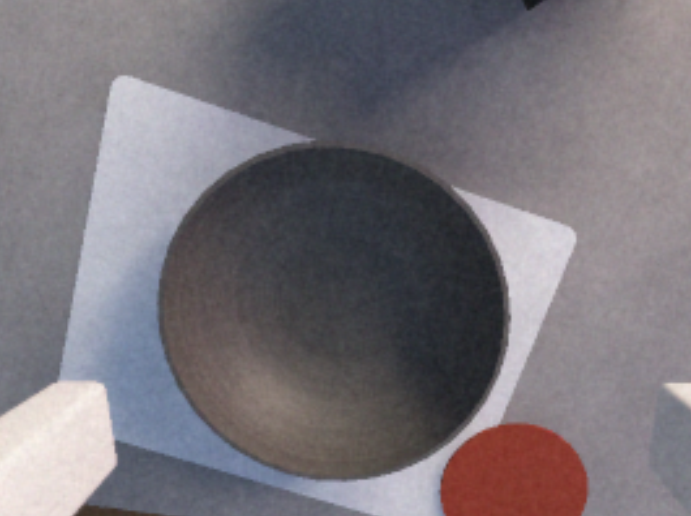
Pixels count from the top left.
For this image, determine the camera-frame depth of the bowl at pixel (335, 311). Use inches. 13.3
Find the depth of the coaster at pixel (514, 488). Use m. 0.346
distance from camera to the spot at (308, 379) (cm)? 34.2
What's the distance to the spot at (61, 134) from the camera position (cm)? 34.0
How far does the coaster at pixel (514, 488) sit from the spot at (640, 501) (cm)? 8.5
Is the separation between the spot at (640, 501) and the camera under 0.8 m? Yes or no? Yes
